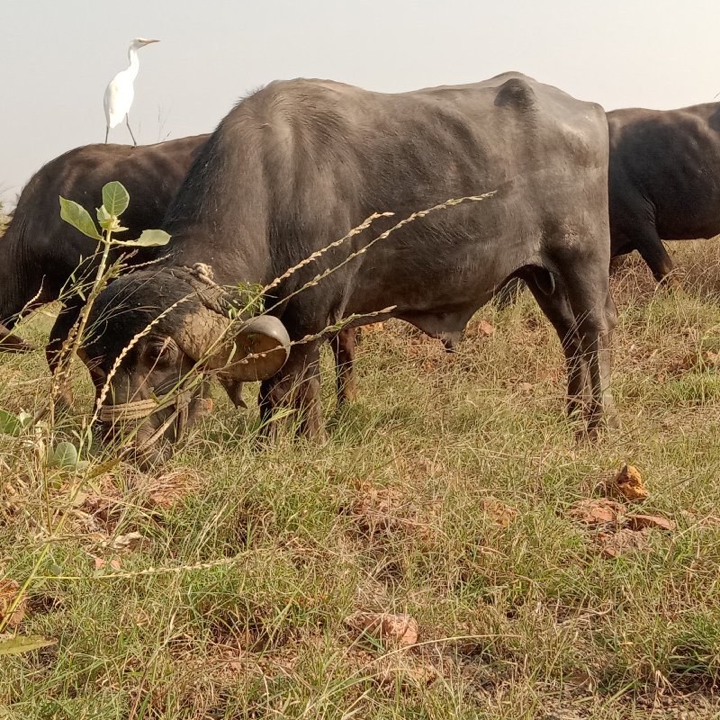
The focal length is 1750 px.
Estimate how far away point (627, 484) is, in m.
7.21
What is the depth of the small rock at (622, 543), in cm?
644.9
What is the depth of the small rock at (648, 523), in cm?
670.7
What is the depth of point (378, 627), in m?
5.30
